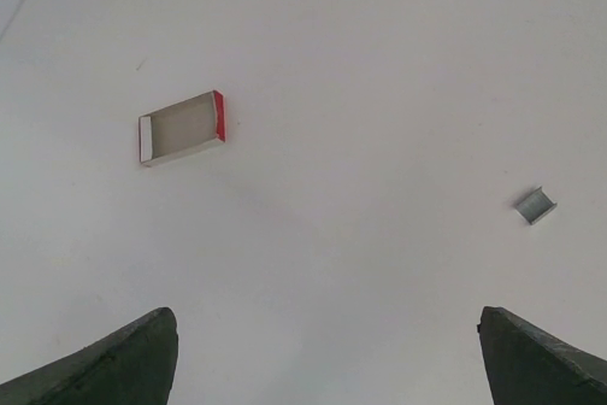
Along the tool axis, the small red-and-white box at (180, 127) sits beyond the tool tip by 233 millimeters.
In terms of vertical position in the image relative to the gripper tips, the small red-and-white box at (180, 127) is further up.
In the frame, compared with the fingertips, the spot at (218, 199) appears higher.
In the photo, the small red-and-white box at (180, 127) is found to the left of the gripper.
